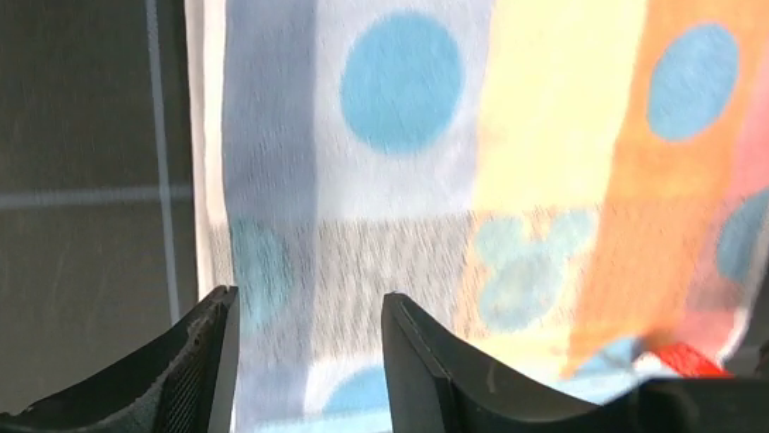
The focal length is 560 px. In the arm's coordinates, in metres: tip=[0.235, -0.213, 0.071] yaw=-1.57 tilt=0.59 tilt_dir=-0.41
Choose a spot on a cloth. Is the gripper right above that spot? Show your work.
Cloth: pixel (488, 106)
Spot straight below the gripper: (270, 233)
Error right in the image ≈ 0.079 m
Error up in the image ≈ 0.044 m
Image right, in the arm's axes = (cos(yaw), sin(yaw)) = (cos(-1.57), sin(-1.57)) = (0.001, -1.000)
Image up, in the arm's axes = (-sin(yaw), cos(yaw)) = (1.000, 0.001)
Move = error right × image right + error up × image up = 0.079 × (0.001, -1.000) + 0.044 × (1.000, 0.001) = (0.044, -0.079) m
Goal = tip + move = (0.235, -0.213) + (0.044, -0.079) = (0.279, -0.292) m
Distance to move = √(0.044² + (-0.079)²) = 0.090 m
Lined up (within 0.02 m)? 0.090 ≥ 0.02, so no
